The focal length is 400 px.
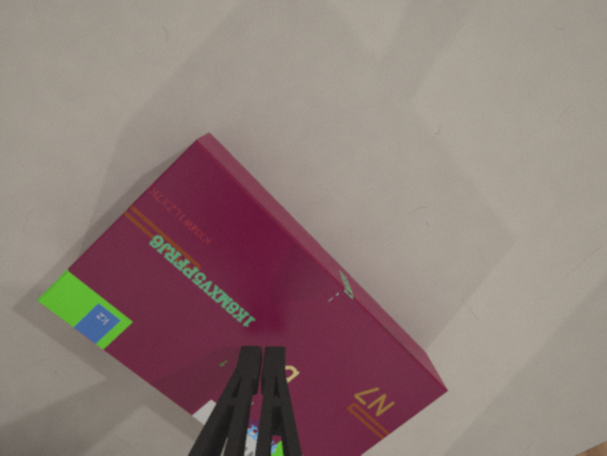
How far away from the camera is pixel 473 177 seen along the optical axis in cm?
15.3

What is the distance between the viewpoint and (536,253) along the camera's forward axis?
6.52 inches

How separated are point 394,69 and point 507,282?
0.330 ft

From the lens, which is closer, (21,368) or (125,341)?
(125,341)

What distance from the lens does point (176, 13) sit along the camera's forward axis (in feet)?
0.425

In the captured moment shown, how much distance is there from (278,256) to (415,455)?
13.8cm

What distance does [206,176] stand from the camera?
0.121m

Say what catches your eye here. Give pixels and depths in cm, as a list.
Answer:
- box (237,289): 13.3 cm

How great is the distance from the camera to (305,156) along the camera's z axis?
0.147m

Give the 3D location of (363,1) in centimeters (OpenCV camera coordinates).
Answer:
(2.0, -7.5, 13.2)

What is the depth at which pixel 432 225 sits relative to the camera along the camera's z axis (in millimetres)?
159

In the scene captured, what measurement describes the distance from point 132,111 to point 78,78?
2.0cm

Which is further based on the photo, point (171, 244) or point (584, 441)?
point (584, 441)

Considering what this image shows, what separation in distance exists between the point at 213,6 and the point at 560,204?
0.150 metres

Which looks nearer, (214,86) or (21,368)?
(214,86)

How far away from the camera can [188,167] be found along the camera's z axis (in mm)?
119

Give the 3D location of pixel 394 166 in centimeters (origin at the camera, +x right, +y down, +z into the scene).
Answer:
(3.4, -2.3, 15.0)

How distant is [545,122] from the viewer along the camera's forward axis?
0.148 meters
